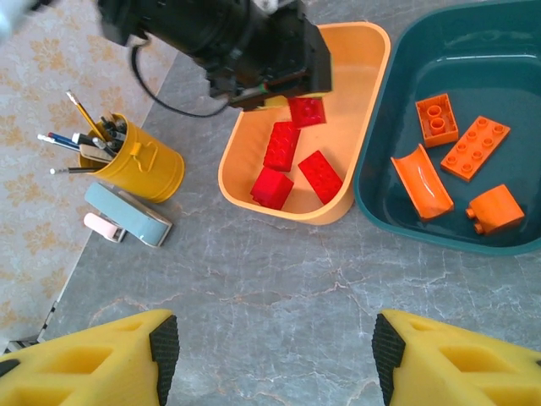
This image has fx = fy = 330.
- Which is farther out, the spot at pixel (167, 117) or the spot at pixel (125, 211)? Reply in plain English.
- The spot at pixel (167, 117), by depth.
- Of the spot at pixel (470, 266) and the spot at pixel (252, 327), which one is farther from the camera? Reply in plain English.
- The more distant is the spot at pixel (252, 327).
- Which is farther away in this picture, the spot at pixel (240, 141) or the spot at pixel (153, 387)? Reply in plain English.
- Looks like the spot at pixel (240, 141).
- Distance, the spot at pixel (125, 211) to the spot at pixel (252, 327)? Reply in plain English.
- Approximately 0.243m.
- In this image, is the spot at pixel (210, 348) over 0.2m away from the camera? Yes or no?
- Yes
- how far the spot at pixel (210, 348) from the spot at pixel (470, 266)
Reply in plain English.
- About 0.298m.
